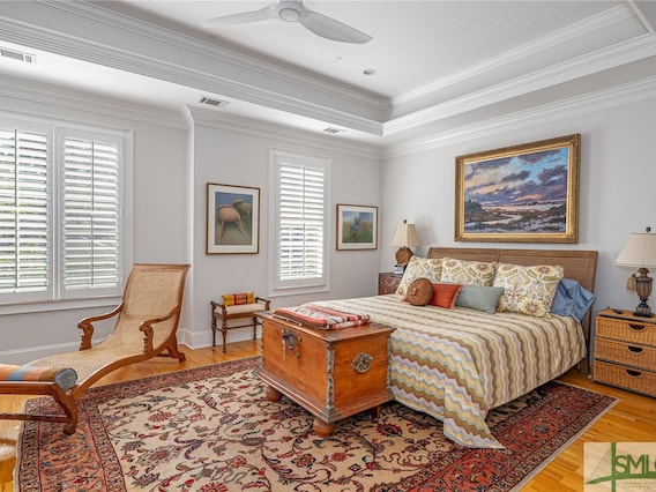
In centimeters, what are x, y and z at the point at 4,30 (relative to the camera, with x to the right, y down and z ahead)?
(-246, -164, 292)

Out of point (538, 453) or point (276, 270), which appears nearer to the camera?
point (538, 453)

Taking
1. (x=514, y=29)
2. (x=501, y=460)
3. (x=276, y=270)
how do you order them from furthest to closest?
(x=276, y=270) > (x=514, y=29) > (x=501, y=460)

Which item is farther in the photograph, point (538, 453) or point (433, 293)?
point (433, 293)

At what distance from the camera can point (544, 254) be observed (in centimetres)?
418

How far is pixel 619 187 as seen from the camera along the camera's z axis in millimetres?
3717

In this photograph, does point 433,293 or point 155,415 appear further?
point 433,293

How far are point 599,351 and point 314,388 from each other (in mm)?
2675

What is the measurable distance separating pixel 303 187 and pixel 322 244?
35.2 inches

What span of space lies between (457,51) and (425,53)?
0.32 metres

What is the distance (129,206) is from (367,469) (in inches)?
149

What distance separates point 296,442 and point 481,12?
362 cm

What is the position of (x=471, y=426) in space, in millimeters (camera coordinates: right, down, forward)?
(921, 1155, 2412)

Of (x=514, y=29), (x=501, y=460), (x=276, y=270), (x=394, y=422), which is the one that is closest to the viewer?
(x=501, y=460)

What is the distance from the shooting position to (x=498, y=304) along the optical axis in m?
3.65

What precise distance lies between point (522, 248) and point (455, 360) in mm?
2511

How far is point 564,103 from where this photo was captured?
4053 millimetres

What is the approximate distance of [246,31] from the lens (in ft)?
11.6

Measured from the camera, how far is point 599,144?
3853 mm

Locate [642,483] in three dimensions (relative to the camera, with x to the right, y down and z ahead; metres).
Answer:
(1.76, 1.33, 2.10)

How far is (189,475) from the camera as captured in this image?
2.13 m

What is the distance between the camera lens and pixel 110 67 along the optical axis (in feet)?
11.0

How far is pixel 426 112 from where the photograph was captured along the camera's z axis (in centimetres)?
468
